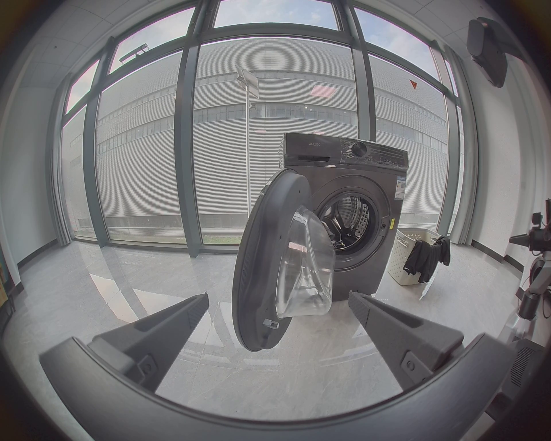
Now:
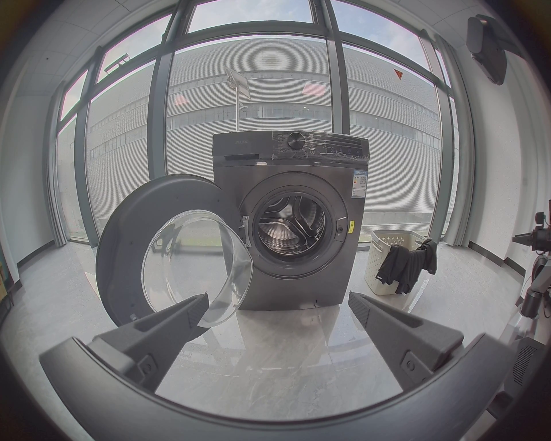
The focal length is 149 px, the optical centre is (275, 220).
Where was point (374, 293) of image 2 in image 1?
[399, 284]
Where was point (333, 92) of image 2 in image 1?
[358, 98]
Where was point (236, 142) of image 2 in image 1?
[309, 143]
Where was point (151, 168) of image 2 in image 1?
[179, 164]
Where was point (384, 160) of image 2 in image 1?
hidden
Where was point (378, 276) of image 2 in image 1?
[405, 268]
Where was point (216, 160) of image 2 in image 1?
[289, 160]
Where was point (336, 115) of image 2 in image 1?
[363, 120]
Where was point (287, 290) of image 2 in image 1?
[335, 282]
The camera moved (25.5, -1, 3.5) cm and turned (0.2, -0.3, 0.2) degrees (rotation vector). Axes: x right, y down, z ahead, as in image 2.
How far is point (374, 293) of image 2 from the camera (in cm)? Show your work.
Match in image 1: (399, 284)
Lens distortion: too large to triangulate
Depth by eye: about 76.6 cm
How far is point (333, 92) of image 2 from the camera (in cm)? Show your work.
Match in image 1: (358, 98)
Lens distortion: too large to triangulate
Depth by eye: about 89.5 cm
